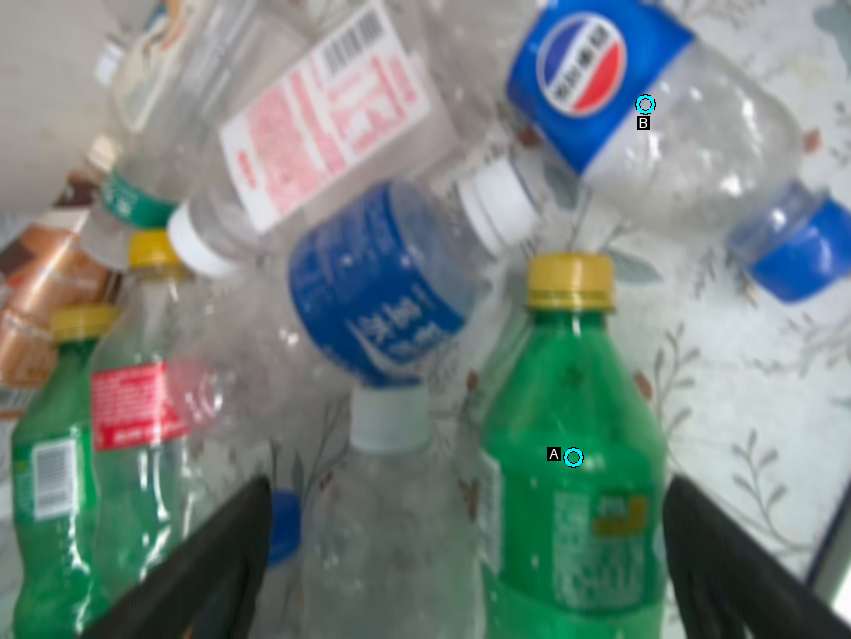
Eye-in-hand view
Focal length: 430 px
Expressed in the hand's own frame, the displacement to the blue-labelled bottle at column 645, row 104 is 5.5 centimetres to the right, 7.0 centimetres up and 6.9 centimetres forward.
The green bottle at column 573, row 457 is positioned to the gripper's right.
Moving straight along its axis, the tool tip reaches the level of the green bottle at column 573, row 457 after 2.3 centimetres.
